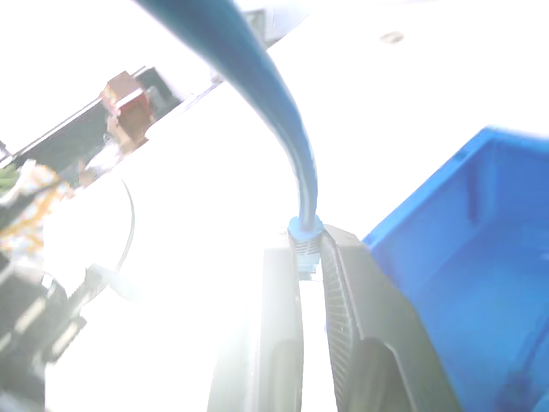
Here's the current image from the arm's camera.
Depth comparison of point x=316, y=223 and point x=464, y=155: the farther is point x=464, y=155.
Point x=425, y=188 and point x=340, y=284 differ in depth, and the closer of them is point x=340, y=284.
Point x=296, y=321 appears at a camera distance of 6.0 centimeters.
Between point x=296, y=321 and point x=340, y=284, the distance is 1.3 centimeters.
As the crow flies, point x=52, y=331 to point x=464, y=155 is 28.6 centimeters.
